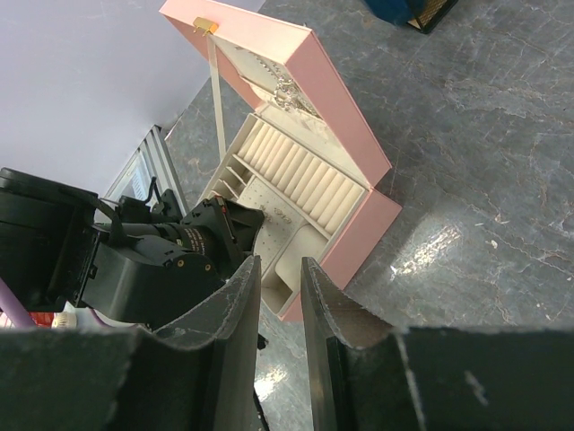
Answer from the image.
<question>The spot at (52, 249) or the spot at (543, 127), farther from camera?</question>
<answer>the spot at (543, 127)</answer>
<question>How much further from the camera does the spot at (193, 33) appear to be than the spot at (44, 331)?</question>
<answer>311 mm</answer>
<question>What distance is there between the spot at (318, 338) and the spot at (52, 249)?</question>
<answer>202 mm</answer>
